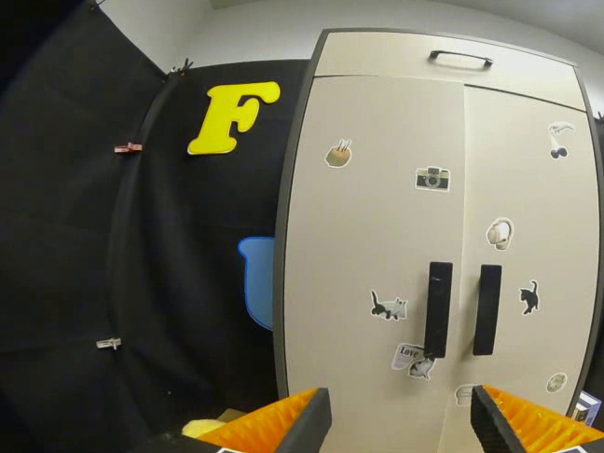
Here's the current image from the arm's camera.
Could you estimate how far point (281,163) is from the camera? Answer in cm.

93.1

Estimate the camera's range to point (556,124). Answer in cm.

33.8

From the camera, how far is the pale grey shoe cabinet near (447,219)? Answer in cm.

37.9

What distance separates point (587,209) from the camera? Answer in cm.

30.4

Does point (388,140) sit beyond the 20 centimetres mark from the camera?

Yep.

